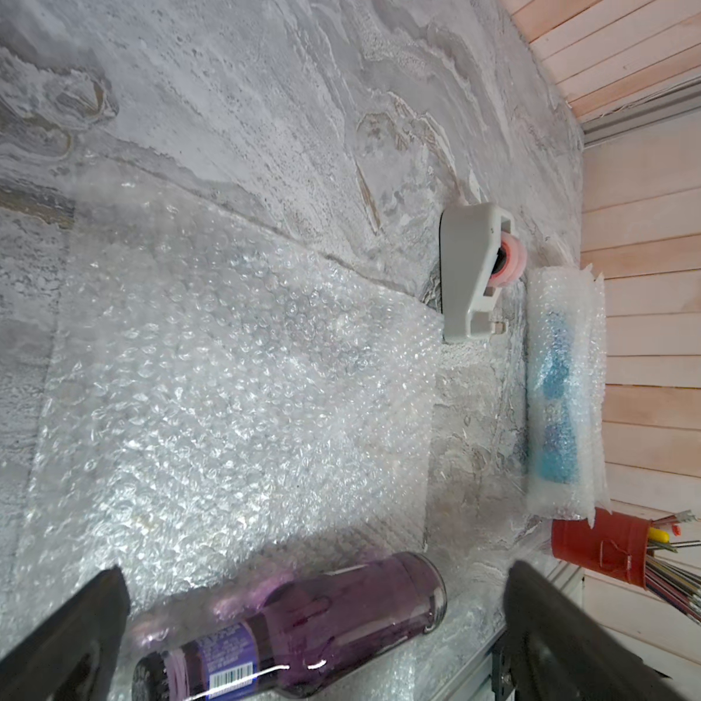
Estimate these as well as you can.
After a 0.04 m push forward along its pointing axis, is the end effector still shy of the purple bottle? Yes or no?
yes
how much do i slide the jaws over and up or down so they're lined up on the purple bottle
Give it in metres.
right: 0.010 m, down: 0.148 m
